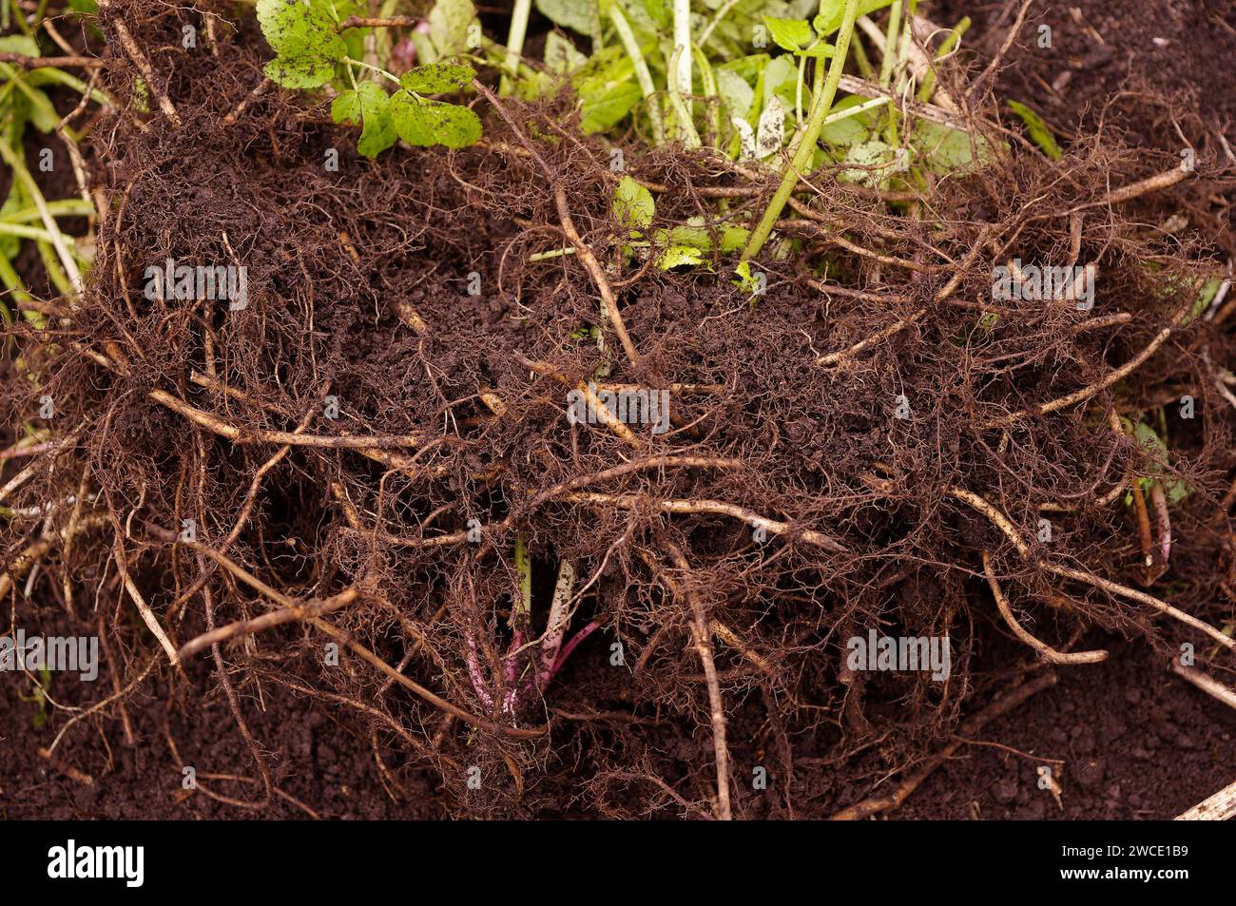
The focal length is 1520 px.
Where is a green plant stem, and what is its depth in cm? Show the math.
Position in the image: (681, 107)
Opposite edges: (675, 48), (691, 147)
Apparent size = √((691 − 675)² + (147 − 48)²) = 100 px
True size ≈ 4.1 cm
Distance from the camera = focal length × true size / apparent size = 1520 × 4.1 / 100 = 62.3 cm
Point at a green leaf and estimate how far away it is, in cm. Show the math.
Position in the image: (433, 122)
Opposite edges: (391, 111), (480, 134)
Apparent size = √((480 − 391)² + (134 − 111)²) = 92 px
True size ≈ 3.5 cm
Distance from the camera = focal length × true size / apparent size = 1520 × 3.5 / 92 = 57.8 cm
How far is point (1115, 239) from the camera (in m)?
0.583
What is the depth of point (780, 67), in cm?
62.1
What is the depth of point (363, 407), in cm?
57.7
